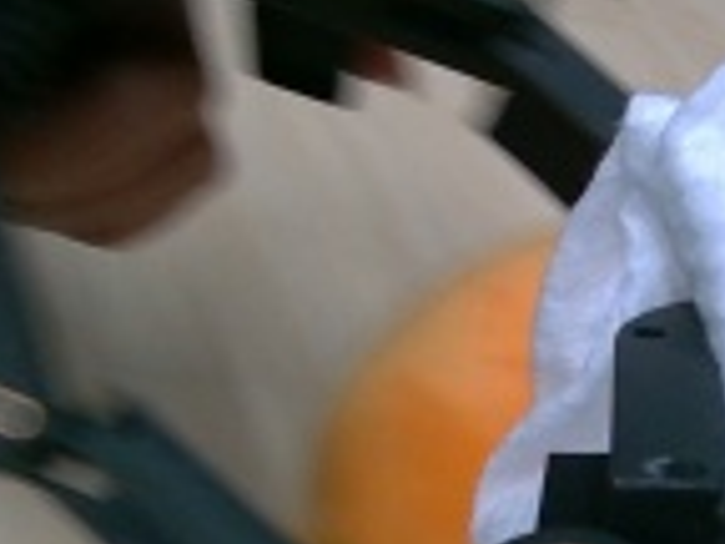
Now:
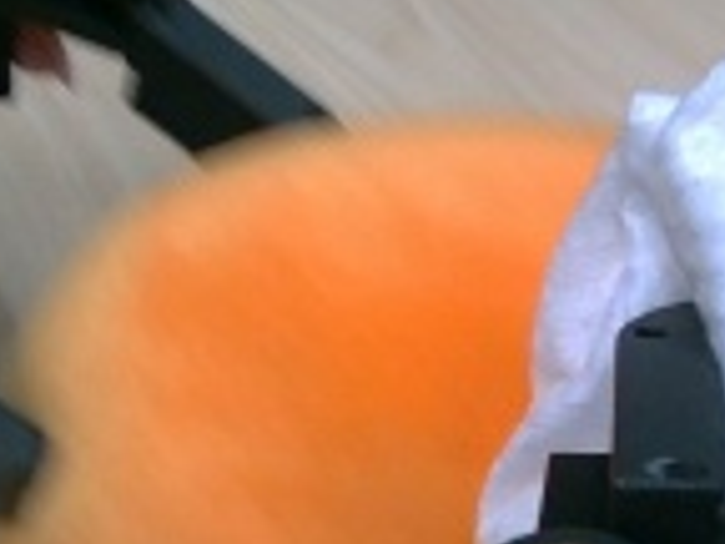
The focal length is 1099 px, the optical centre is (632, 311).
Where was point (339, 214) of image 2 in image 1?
out of view
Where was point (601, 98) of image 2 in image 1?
out of view
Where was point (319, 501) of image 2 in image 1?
out of view
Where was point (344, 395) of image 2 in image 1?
out of view
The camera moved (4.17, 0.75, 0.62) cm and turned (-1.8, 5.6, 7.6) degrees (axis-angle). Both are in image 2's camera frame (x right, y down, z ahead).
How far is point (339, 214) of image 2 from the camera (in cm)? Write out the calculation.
Same point in image 1: out of view, so can't triangulate
Depth by eye ≈ 13.4 cm
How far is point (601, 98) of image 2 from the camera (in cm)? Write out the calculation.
Same point in image 1: out of view, so can't triangulate
Depth by eye ≈ 34.4 cm
